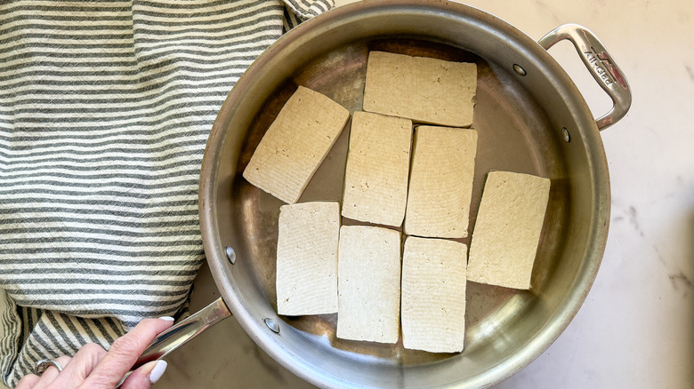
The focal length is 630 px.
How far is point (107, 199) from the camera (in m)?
0.441
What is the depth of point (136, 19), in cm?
45.3
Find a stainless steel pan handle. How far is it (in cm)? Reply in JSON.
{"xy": [182, 333], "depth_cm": 40.2}
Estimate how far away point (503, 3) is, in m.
0.497
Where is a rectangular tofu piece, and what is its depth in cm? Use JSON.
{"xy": [508, 229], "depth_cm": 47.6}
